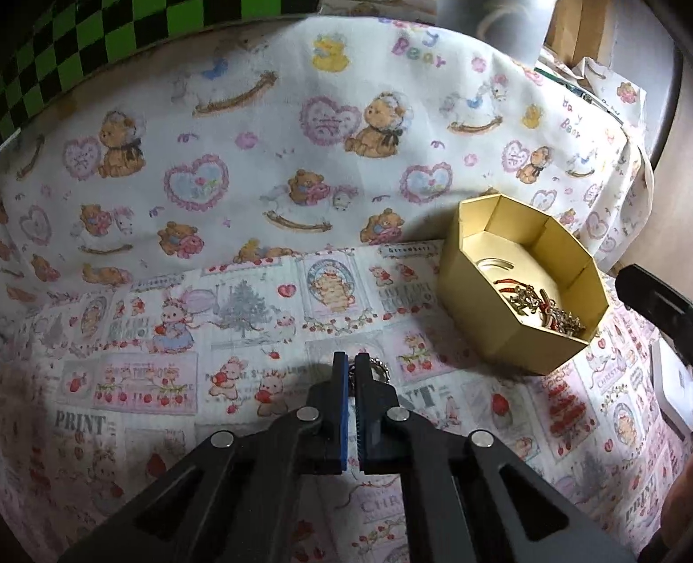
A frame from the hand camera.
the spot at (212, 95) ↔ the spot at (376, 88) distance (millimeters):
74
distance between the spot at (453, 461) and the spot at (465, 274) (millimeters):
96
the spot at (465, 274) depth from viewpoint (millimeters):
132
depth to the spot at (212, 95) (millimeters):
87
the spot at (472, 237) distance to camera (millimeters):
196
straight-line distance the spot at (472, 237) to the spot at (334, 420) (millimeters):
175
